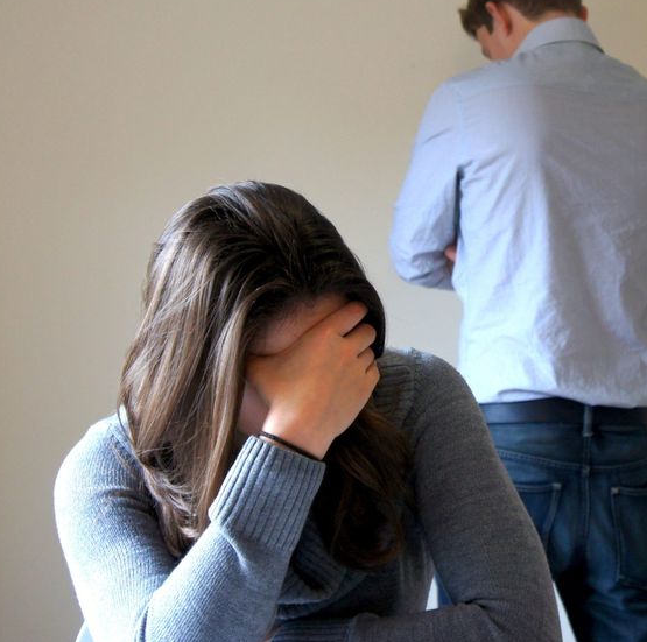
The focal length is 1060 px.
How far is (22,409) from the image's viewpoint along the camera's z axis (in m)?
2.15

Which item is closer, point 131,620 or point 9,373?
point 131,620

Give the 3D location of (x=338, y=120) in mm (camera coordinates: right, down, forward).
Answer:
(32, -426, 2245)

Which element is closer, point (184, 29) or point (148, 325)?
point (148, 325)

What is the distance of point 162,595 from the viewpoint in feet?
3.20

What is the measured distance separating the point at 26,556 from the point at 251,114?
103cm

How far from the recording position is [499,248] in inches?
68.7

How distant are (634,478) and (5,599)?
1.27m

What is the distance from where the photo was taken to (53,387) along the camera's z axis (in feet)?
7.07

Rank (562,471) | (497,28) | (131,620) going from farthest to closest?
1. (497,28)
2. (562,471)
3. (131,620)

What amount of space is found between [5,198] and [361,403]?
1332mm

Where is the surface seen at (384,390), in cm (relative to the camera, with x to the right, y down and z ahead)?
(7, 8, 120)

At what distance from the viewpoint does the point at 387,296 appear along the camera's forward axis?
7.44 feet

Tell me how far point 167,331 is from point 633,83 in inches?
44.3

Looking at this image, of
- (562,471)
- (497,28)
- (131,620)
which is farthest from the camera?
(497,28)

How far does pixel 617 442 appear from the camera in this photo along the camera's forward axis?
170 centimetres

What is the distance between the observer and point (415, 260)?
1.91 m

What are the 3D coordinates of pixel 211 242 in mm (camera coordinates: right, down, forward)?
(-109, -76, 1024)

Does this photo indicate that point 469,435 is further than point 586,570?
No

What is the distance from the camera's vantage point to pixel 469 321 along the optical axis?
1.81 meters

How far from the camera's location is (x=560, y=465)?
166cm

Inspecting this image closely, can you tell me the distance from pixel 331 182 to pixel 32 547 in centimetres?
98

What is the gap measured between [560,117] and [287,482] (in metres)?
0.98
